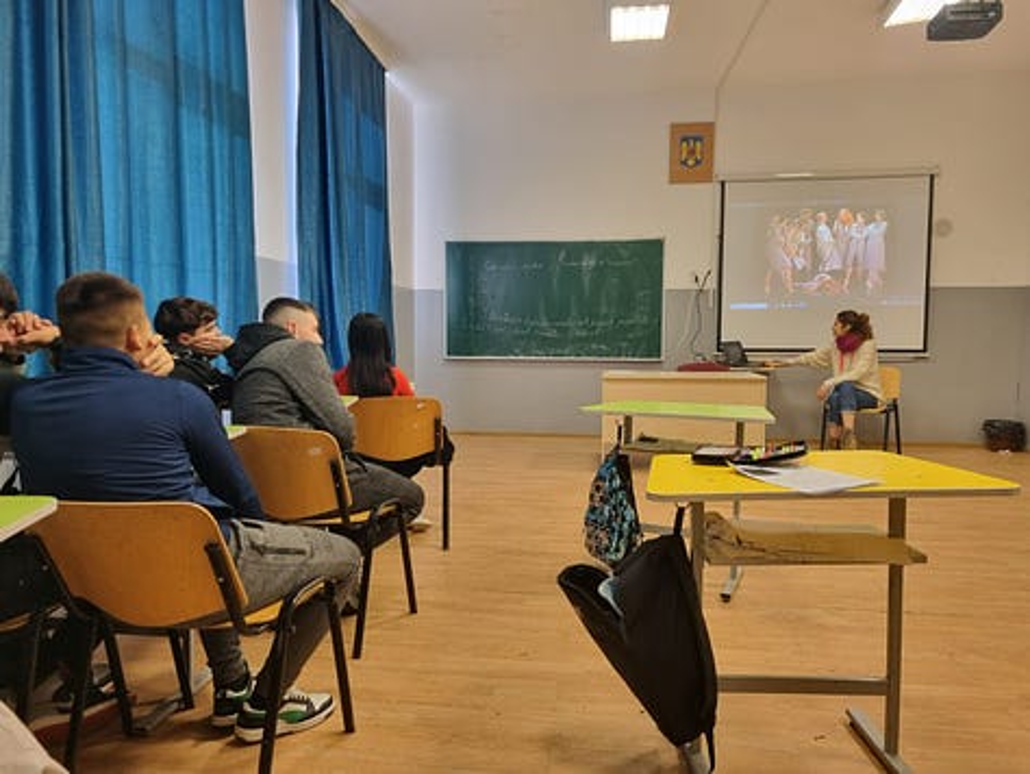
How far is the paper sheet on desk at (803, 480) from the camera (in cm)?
161.4
